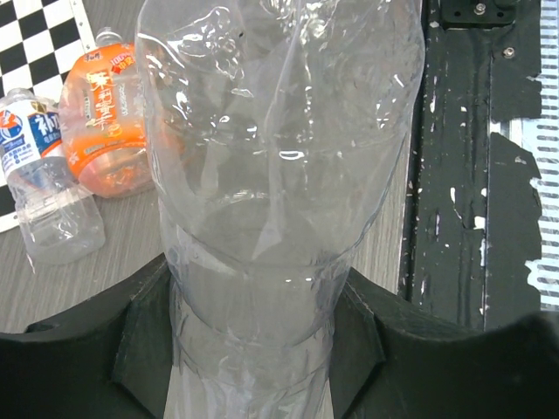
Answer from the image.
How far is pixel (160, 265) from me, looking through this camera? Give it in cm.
I'd say 12.0 cm.

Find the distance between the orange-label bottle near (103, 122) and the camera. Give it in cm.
35.2 cm, roughly.

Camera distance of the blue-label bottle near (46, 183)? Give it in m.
Approximately 0.339 m.

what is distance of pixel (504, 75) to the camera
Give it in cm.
Around 38.2 cm.

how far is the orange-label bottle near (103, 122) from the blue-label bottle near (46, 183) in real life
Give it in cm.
Best guess: 7.8 cm.

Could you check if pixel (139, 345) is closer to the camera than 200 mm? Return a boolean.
true

